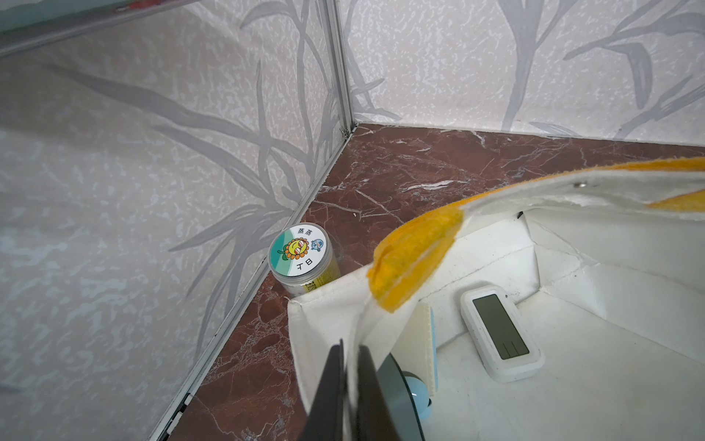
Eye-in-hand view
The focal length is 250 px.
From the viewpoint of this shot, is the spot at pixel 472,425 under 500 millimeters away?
Yes
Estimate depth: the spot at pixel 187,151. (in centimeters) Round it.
I'd say 32 centimeters.
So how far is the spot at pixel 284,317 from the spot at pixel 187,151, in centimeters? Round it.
My estimate is 25 centimeters.
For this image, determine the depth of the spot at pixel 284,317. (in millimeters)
Estimated at 355 millimeters.
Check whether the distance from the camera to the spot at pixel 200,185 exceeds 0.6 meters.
No
